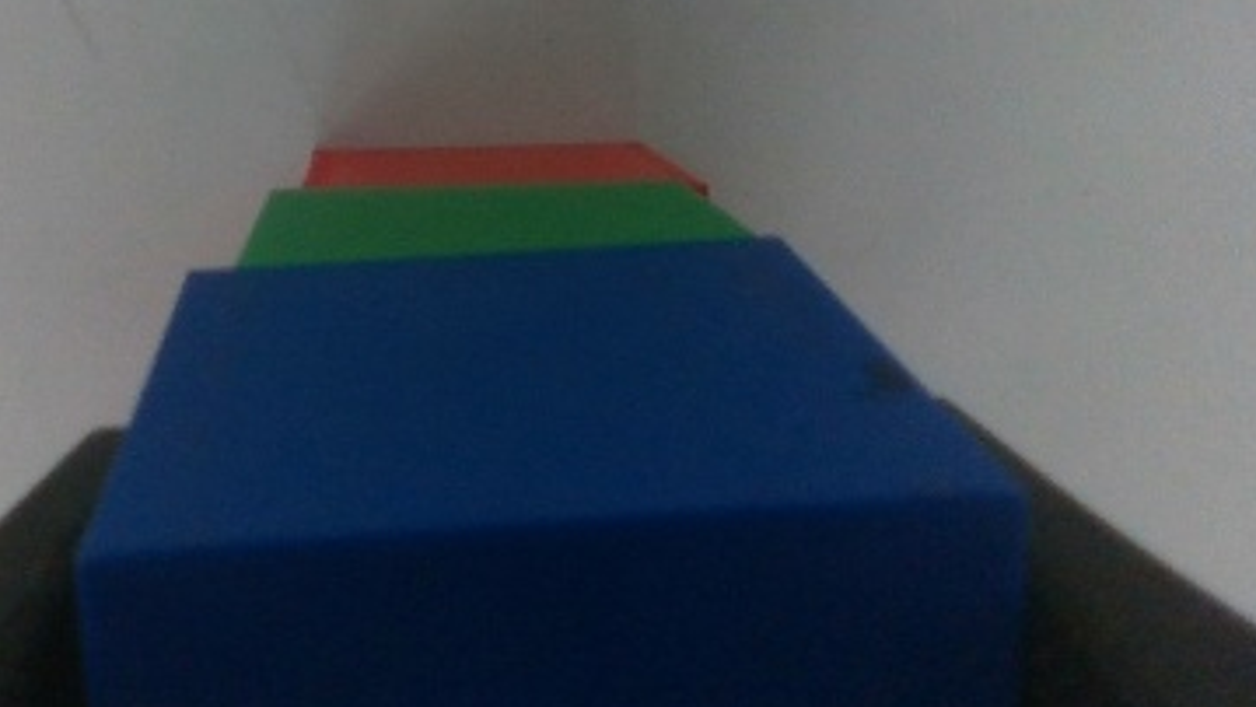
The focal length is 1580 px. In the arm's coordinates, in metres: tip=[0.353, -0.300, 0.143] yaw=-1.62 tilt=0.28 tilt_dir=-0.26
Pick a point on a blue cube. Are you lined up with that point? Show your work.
Blue cube: at (547, 502)
Where the gripper would land: (539, 510)
Offset right in the image ~ -0.001 m
Offset up in the image ~ 0.007 m
Image right, in the arm's axes = (cos(yaw), sin(yaw)) = (cos(-1.62), sin(-1.62)) = (-0.049, -0.999)
Image up, in the arm's axes = (-sin(yaw), cos(yaw)) = (0.999, -0.049)
Move = offset right * image right + offset up * image up = -0.001 * (-0.049, -0.999) + 0.007 * (0.999, -0.049) = (0.007, 0.001) m
New position = tip + move = (0.353, -0.300) + (0.007, 0.001) = (0.360, -0.299) m
Distance to move = sqrt(0.007**2 + 0.001**2) = 0.007 m
Lined up (within 0.02 m)? 0.007 < 0.02, so yes
